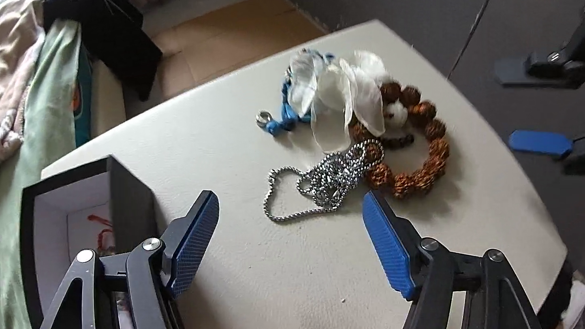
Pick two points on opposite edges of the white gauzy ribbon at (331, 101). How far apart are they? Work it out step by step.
Actual size ≈ 7.1 cm
Endpoints: (289, 102), (381, 100)
Size in the image = √((381 - 289)² + (102 - 100)²) = 92 px
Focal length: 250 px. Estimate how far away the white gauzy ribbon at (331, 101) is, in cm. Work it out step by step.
Depth = focal length × actual size / size in the image = 250 × 7.1 / 92 = 19.3 cm
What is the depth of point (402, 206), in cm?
16.1
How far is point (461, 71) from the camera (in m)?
0.508
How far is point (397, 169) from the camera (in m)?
0.177
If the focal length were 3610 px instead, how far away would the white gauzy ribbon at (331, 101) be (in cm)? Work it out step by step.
Depth = focal length × actual size / size in the image = 3610 × 7.1 / 92 = 278.6 cm
